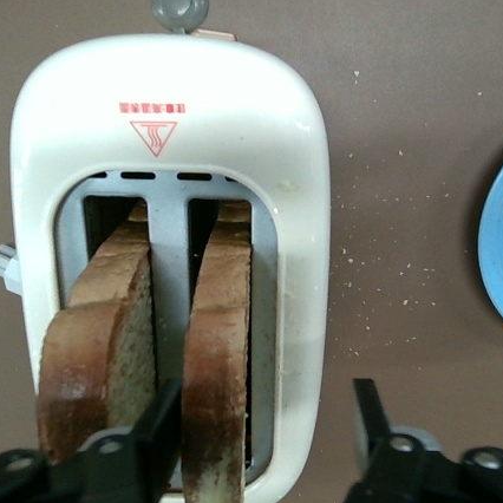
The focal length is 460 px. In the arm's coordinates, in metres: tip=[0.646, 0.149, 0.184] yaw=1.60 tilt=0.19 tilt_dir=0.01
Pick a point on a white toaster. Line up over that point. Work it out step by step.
White toaster: pixel (171, 92)
Spot straight below the gripper: (273, 356)
Gap right in the image ~ -0.033 m
Gap up in the image ~ 0.107 m
Image right, in the arm's axes = (cos(yaw), sin(yaw)) = (cos(1.60), sin(1.60)) = (-0.029, 1.000)
Image up, in the arm's axes = (-sin(yaw), cos(yaw)) = (-1.000, -0.029)
Move = gap right * image right + gap up * image up = -0.033 * (-0.029, 1.000) + 0.107 * (-1.000, -0.029) = (-0.106, -0.036) m
New position = tip + move = (0.646, 0.149) + (-0.106, -0.036) = (0.540, 0.113) m
Length of the move = sqrt((-0.106)**2 + (-0.036)**2) = 0.112 m
Lined up before the move (within 0.02 m)? 0.112 >= 0.02, so no
